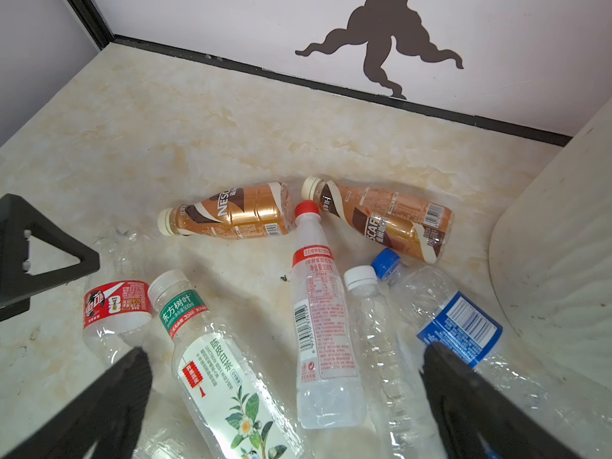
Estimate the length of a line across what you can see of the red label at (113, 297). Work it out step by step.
True size ≈ 2.9 cm
Endpoints: (111, 283), (117, 313)
Size in pixels = √((117 − 111)² + (313 − 283)²) = 31 px
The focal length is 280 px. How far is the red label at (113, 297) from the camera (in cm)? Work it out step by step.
Depth = focal length × true size / size in pixels = 280 × 2.9 / 31 = 26.2 cm
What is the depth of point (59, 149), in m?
0.463
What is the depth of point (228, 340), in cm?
25.1
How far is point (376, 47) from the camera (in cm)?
42.9
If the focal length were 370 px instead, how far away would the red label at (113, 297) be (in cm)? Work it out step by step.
Depth = focal length × true size / size in pixels = 370 × 2.9 / 31 = 34.6 cm
